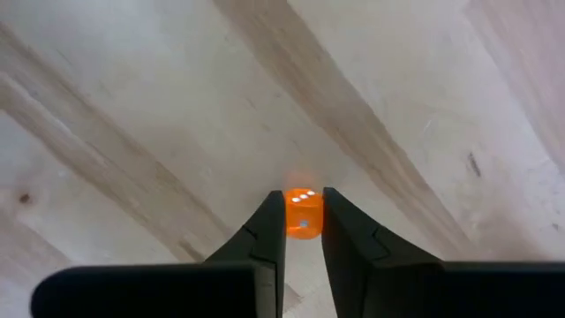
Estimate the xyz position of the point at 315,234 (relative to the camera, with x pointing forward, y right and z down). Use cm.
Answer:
(10.6, 1.3, 2.8)

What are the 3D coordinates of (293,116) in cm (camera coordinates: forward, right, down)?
(11.3, 0.5, -1.7)

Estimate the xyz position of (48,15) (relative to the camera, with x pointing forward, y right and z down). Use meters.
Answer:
(0.099, -0.080, -0.049)

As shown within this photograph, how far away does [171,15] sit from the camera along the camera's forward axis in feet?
0.330

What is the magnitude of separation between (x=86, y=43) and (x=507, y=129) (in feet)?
0.547

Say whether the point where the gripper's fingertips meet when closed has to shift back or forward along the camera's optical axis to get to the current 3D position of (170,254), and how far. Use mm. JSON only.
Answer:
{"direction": "forward", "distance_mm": 19}

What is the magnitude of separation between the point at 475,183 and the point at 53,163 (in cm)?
17.6

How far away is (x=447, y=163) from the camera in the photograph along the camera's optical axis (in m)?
0.122

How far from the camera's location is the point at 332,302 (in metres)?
0.140

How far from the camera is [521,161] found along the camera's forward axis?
0.123 m

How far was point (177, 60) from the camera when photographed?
0.344ft

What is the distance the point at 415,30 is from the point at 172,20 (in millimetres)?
88

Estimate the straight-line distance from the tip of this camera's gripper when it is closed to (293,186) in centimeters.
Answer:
1.5

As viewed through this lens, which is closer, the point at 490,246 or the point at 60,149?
the point at 60,149

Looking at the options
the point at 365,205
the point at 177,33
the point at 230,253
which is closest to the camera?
the point at 230,253

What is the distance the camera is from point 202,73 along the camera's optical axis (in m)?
0.107

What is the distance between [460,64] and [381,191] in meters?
0.058

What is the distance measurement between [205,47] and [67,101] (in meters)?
0.056

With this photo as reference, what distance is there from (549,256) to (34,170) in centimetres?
23.3

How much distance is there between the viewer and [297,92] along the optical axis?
110mm

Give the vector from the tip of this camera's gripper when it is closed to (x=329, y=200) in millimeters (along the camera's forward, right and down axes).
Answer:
(-15, 5, -5)

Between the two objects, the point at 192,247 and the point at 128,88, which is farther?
the point at 192,247

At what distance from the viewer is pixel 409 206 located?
0.127m

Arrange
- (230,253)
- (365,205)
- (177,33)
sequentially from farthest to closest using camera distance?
(365,205) > (177,33) > (230,253)

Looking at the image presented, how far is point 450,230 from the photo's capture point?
0.131 m

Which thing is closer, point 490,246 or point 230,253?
point 230,253

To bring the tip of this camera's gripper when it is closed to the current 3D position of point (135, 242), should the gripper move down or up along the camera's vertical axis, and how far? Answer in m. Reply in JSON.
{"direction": "down", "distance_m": 0.018}
